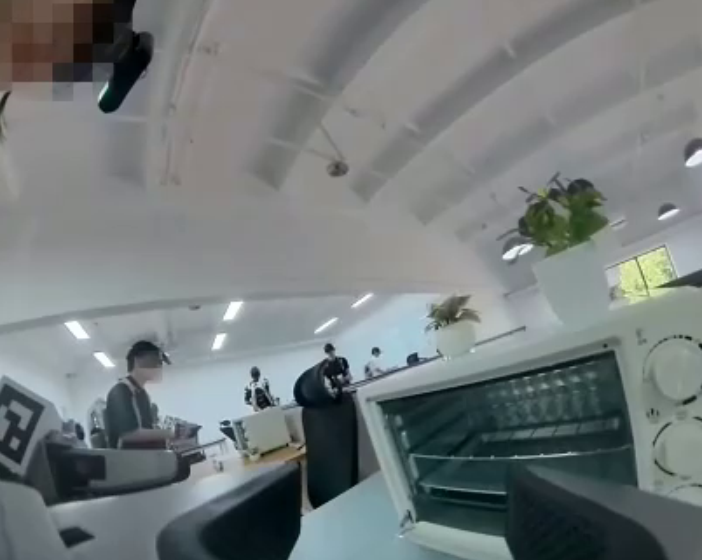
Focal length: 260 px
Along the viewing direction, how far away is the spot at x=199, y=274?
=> The depth is 2628 mm.
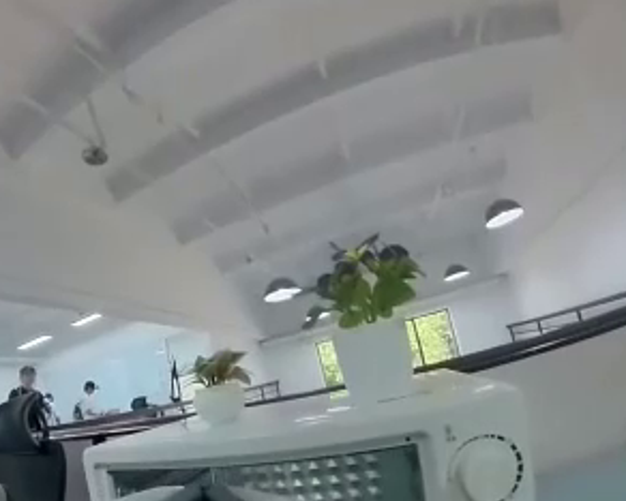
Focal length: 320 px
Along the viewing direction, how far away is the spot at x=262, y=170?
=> The depth is 4021 mm.
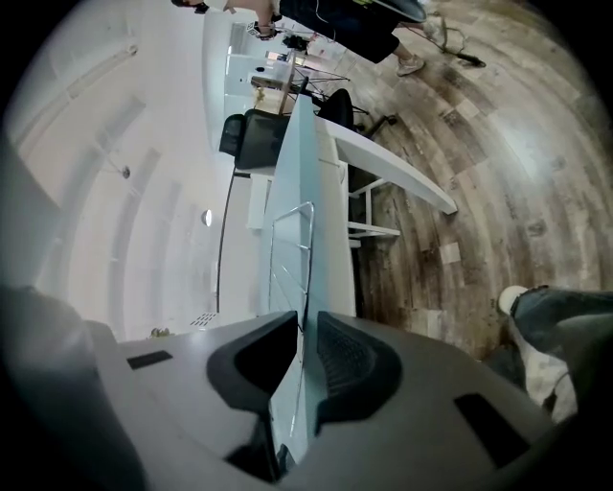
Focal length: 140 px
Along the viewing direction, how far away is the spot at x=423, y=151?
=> The depth is 584 mm.
